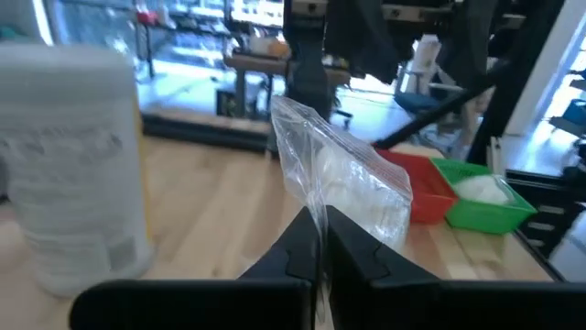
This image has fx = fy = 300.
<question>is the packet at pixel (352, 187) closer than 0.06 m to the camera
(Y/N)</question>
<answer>N</answer>
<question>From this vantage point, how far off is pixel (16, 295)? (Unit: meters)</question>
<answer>Relative to the camera, pixel (16, 295) sits at a depth of 0.271 m.</answer>
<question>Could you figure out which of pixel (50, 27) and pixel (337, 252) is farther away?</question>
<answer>Comparing pixel (337, 252) and pixel (50, 27), the more distant object is pixel (50, 27).</answer>
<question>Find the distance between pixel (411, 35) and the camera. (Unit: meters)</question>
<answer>From where the picture was taken, pixel (411, 35) is about 0.231 m away.</answer>
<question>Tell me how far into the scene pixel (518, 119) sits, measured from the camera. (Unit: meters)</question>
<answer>In this image, the depth of pixel (518, 119) is roughly 3.785 m.</answer>
